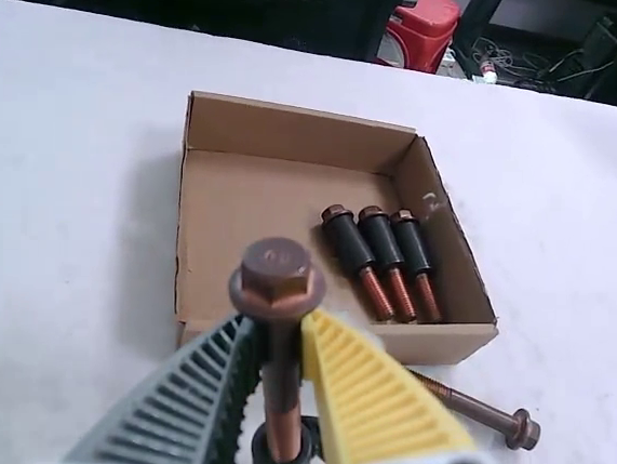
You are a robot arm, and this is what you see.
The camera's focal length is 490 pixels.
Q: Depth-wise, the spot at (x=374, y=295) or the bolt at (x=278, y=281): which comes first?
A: the bolt at (x=278, y=281)
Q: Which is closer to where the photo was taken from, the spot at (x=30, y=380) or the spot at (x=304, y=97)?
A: the spot at (x=30, y=380)
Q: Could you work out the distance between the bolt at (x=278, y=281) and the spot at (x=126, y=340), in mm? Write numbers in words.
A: one hundred forty-nine millimetres
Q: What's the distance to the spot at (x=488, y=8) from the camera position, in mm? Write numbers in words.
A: one thousand five hundred forty-nine millimetres
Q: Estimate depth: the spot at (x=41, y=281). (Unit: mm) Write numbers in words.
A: two hundred thirty-six millimetres
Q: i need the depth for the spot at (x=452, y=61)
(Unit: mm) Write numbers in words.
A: one thousand five hundred sixty-eight millimetres
